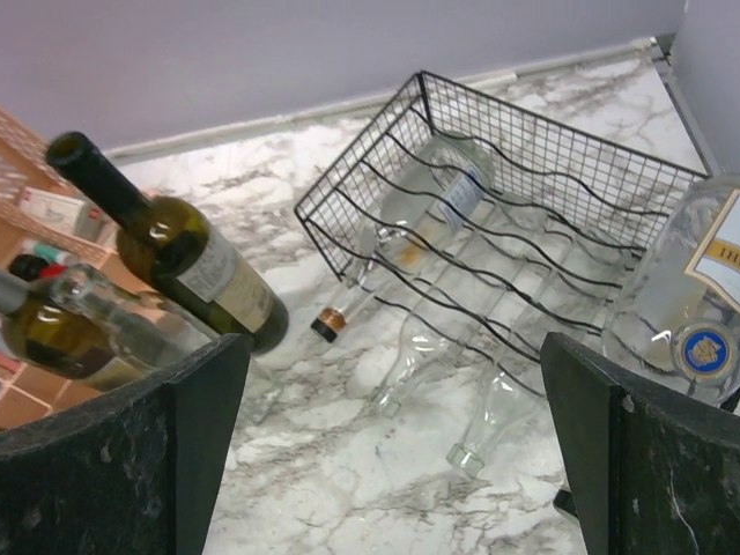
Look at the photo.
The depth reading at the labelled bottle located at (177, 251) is 39.4 cm.
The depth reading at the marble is 47.4 cm.
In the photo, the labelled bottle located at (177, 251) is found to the left of the gripper.
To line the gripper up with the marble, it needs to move 6.0 cm left.
